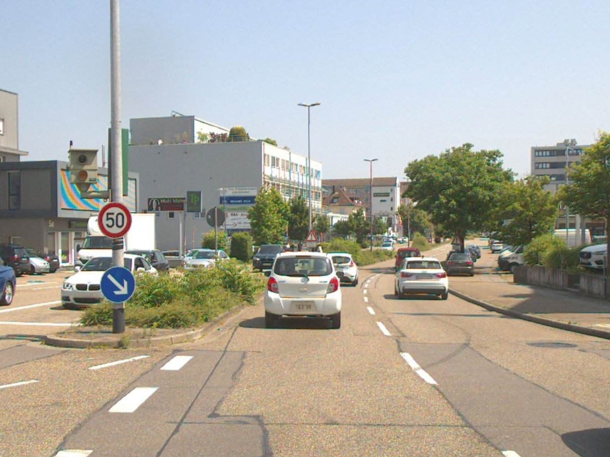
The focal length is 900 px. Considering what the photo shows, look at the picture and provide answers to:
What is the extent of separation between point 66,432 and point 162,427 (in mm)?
840

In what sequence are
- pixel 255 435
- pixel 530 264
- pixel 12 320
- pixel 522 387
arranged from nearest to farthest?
1. pixel 255 435
2. pixel 522 387
3. pixel 12 320
4. pixel 530 264

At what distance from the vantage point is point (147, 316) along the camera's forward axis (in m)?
17.0

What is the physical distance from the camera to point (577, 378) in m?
11.5

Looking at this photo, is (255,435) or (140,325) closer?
(255,435)

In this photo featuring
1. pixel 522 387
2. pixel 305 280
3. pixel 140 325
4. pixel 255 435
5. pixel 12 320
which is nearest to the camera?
pixel 255 435

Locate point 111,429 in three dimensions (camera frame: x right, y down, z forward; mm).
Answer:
(-1694, 1675, 7788)

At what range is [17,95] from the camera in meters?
74.0

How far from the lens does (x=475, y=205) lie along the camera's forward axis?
65.9 m

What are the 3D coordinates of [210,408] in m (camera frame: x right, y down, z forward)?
(-0.95, 1.72, 8.95)

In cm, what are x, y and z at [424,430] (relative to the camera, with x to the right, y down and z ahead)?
(107, 172, 802)

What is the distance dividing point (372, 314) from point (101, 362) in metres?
11.7

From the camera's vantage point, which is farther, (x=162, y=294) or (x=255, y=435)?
(x=162, y=294)

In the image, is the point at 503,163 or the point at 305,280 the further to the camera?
the point at 503,163

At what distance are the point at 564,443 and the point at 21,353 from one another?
342 inches

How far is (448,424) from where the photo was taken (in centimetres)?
827

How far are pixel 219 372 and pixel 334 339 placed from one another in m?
4.88

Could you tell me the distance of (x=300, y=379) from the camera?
1121cm

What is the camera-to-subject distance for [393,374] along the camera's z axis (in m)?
11.8

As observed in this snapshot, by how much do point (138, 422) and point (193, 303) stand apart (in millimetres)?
9933

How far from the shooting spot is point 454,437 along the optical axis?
304 inches

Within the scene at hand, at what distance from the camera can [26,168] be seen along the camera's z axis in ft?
204

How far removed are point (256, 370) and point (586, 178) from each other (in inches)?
848
